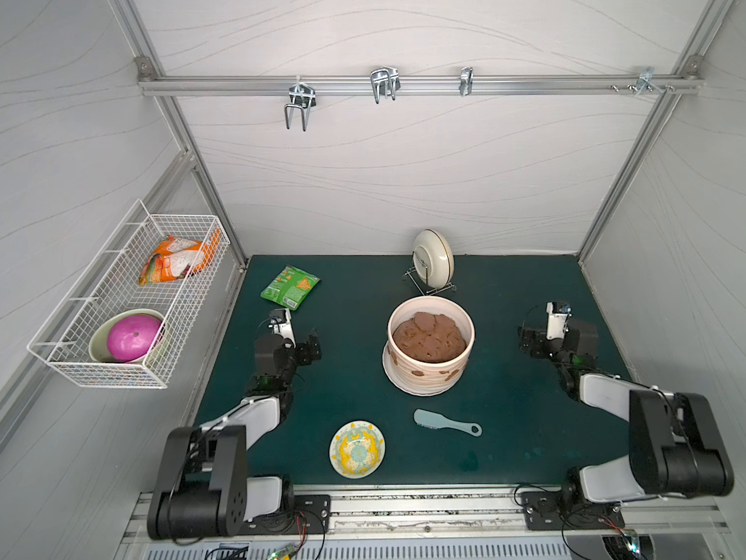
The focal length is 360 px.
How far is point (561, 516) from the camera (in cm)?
73.8
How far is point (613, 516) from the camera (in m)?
0.748
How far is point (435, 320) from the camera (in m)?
0.927
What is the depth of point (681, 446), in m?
0.464
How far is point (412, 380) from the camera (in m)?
0.865
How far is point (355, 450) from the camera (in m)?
0.828
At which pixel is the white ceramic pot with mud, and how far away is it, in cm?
(429, 345), 89.0 cm
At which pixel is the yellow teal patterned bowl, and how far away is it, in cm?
(356, 447), 83.1 cm
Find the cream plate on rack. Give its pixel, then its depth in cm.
(433, 261), 101.2 cm
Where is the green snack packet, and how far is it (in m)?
(290, 287), 1.115 m
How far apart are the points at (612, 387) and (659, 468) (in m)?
0.160
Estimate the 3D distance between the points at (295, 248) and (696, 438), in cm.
111.5
